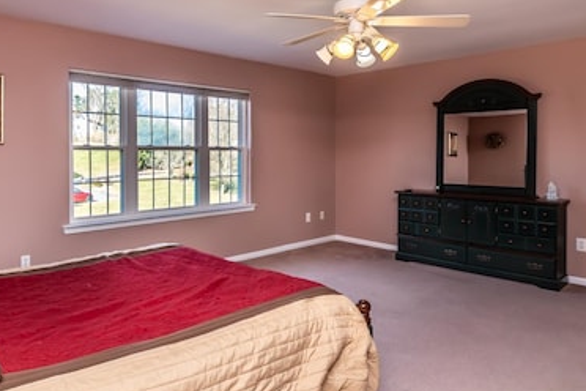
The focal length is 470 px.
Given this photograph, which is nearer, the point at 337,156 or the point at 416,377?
the point at 416,377

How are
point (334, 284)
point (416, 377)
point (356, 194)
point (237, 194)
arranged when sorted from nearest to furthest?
point (416, 377)
point (334, 284)
point (237, 194)
point (356, 194)

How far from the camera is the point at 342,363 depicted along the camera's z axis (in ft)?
6.79

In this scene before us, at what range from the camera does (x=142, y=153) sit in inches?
172

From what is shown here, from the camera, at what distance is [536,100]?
200 inches

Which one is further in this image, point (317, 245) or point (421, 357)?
point (317, 245)

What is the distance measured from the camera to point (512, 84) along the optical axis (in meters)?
5.16

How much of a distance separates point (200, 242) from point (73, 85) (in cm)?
202

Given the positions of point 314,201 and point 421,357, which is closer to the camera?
point 421,357

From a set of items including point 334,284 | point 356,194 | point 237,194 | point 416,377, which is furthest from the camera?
point 356,194

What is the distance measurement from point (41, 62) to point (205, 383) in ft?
10.2

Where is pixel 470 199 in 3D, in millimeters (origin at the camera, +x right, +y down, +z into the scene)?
(1733, 23, 5170)

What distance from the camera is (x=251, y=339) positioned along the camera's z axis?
5.67 ft

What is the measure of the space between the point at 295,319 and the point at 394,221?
173 inches

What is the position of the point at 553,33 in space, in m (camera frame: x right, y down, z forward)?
(2.28, -1.46, 4.63)

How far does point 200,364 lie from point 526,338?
276cm

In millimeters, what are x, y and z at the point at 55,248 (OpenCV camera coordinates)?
(-1987, 447, 3707)

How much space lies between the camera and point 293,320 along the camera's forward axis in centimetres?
192

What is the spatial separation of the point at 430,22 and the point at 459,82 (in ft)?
9.72

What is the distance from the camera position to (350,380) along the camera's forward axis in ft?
6.77

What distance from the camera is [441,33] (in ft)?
14.4

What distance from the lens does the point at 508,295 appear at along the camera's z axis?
4.49 metres

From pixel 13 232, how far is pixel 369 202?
14.1ft
